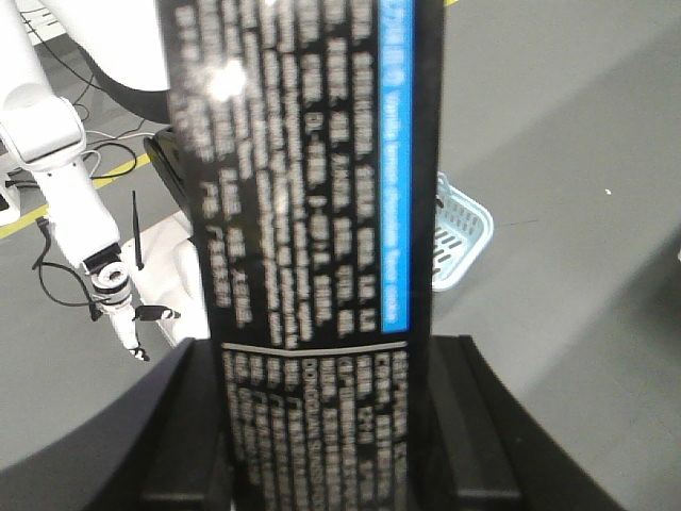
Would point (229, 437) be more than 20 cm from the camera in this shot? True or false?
False
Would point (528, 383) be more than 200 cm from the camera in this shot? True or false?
False
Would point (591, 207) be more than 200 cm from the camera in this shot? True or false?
False
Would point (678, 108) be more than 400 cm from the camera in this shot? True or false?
False
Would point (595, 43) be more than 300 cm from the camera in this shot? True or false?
False
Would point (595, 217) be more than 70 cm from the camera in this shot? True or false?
True
